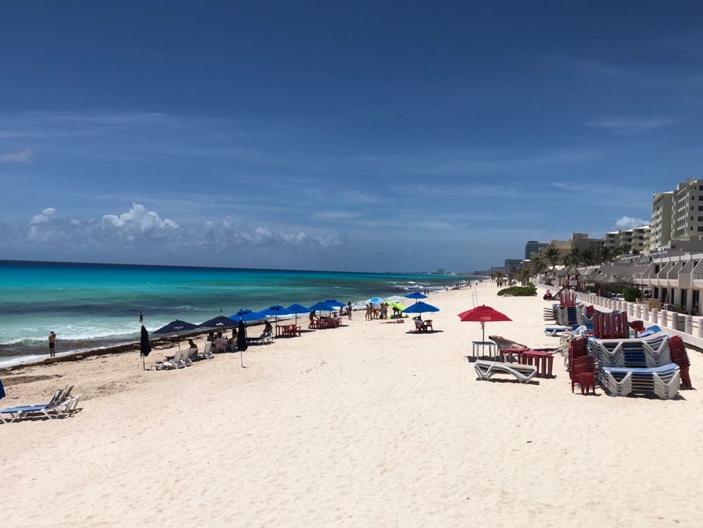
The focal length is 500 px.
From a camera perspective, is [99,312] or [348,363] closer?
[348,363]

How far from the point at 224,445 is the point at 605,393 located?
7849 mm

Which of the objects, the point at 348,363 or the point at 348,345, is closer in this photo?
the point at 348,363

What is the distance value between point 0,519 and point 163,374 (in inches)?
383

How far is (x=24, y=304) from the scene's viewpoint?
138 feet

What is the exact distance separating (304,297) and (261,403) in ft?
171

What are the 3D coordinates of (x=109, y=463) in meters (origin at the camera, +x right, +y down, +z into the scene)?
(-3.62, 2.99, 7.27)

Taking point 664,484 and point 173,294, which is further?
point 173,294

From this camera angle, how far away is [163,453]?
7.58 meters

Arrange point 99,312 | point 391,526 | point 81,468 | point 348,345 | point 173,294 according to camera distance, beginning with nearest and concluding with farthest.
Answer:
point 391,526 < point 81,468 < point 348,345 < point 99,312 < point 173,294

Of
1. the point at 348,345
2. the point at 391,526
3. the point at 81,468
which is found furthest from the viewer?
the point at 348,345

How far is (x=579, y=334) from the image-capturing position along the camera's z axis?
1634 centimetres

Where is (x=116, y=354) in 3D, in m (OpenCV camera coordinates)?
(-9.42, 3.65, 19.64)

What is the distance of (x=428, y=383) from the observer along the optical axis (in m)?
11.8

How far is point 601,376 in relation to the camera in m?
10.9

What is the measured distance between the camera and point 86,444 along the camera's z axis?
8217mm

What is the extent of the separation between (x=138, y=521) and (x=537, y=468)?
16.7 ft

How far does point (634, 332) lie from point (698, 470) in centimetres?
1126

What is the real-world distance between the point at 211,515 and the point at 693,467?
6290mm

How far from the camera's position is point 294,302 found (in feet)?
172

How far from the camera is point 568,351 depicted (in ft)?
42.4

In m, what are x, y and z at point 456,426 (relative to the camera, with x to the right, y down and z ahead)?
(1.80, 2.81, 8.57)

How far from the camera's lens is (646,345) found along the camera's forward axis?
1111 cm
